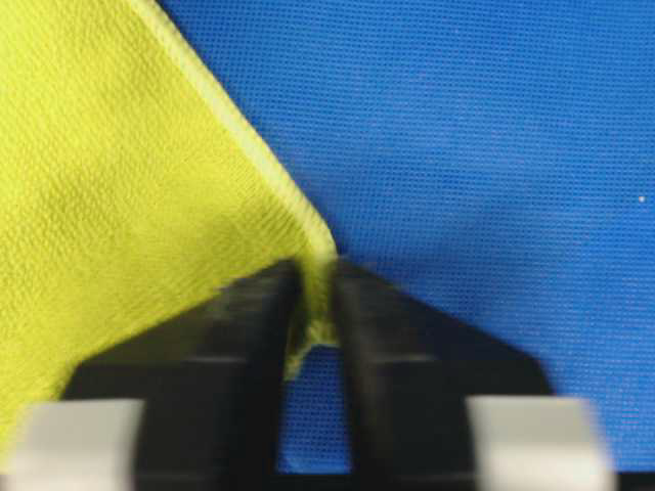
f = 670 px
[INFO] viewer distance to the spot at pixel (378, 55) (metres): 0.159
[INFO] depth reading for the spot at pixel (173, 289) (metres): 0.165
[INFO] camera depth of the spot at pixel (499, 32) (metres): 0.162
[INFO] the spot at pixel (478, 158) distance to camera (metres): 0.160
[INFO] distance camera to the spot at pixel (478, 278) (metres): 0.159
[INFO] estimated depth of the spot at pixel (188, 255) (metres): 0.166
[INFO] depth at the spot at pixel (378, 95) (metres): 0.159
